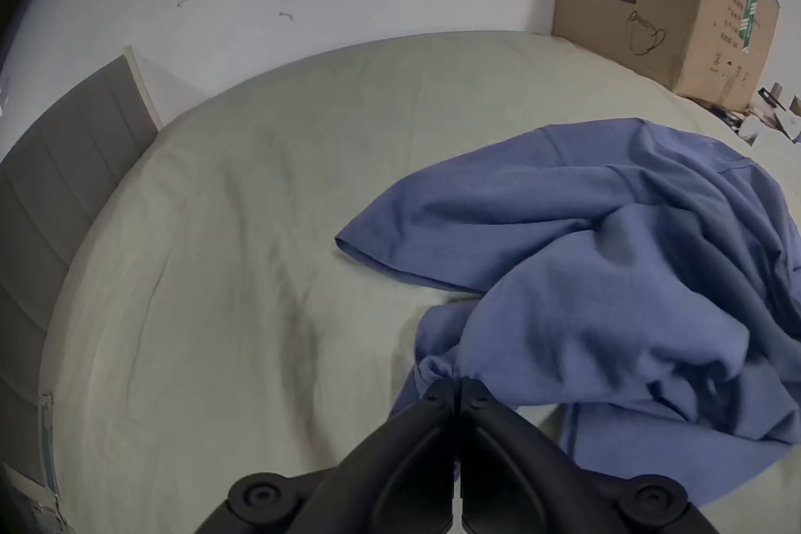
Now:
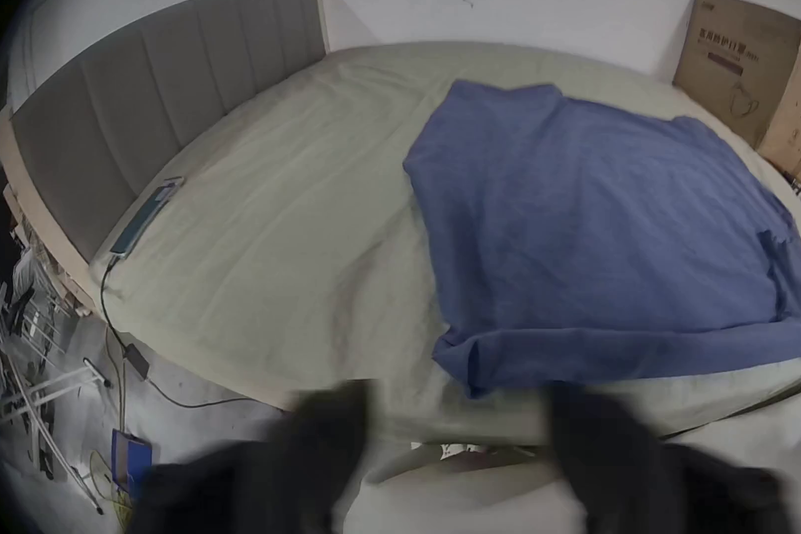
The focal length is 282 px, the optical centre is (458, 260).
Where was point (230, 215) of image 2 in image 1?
out of view
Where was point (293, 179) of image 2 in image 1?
[96, 426]
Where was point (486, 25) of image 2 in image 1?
[313, 36]
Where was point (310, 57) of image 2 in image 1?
[139, 149]
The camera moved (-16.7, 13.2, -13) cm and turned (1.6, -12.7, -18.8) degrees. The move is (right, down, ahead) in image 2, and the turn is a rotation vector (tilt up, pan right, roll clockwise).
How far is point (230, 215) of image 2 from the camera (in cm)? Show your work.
In image 1: out of view, so can't triangulate
Depth by eye: about 23.4 cm
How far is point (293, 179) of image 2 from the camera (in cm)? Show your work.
In image 1: (96, 426)
Lens distortion: too large to triangulate
Depth by eye: about 26.8 cm
